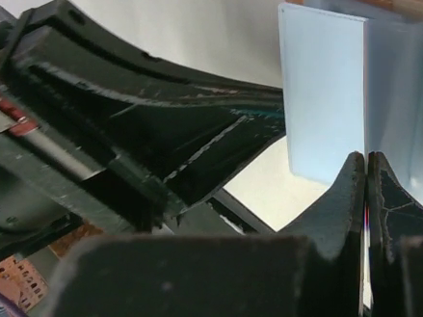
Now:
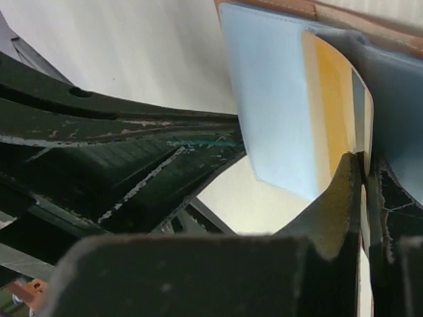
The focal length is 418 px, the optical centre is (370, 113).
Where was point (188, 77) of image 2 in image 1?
[225, 53]
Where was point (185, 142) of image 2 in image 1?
[247, 111]
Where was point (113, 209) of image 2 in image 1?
[178, 170]
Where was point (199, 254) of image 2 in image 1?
on the gripper
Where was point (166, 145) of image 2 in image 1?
[229, 113]
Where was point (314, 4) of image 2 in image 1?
out of view
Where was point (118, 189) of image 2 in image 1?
[181, 156]
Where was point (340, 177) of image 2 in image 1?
on the gripper
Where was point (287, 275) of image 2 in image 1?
on the gripper
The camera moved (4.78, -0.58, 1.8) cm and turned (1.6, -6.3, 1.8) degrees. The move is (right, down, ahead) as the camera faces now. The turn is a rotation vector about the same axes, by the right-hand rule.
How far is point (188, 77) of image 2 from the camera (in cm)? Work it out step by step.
Match in image 1: (225, 53)
Lens distortion: small
Corrected for the turn = (225, 53) rotated by (-1.6, 6.3, -1.8) degrees = (274, 70)
Shift in x = 274 - 188 = 86 px
Pixels from centre = 274 - 370 = -96 px
Depth = (focal length * move right - pixels from centre * move ahead) / shift = (418 * 4.78 - (-96) * 1.8) / 86 = (1998.04 - (-172.8)) / 86 = 2170.84 / 86 = 25.2 cm
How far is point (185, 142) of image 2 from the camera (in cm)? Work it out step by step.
Match in image 1: (247, 111)
Lens distortion: small
Corrected for the turn = (247, 111) rotated by (-1.6, 6.3, -1.8) degrees = (296, 126)
Shift in x = 296 - 185 = 111 px
Pixels from centre = 296 - 370 = -74 px
Depth = (focal length * move right - pixels from centre * move ahead) / shift = (418 * 4.78 - (-74) * 1.8) / 111 = (1998.04 - (-133.2)) / 111 = 2131.24 / 111 = 19.2 cm
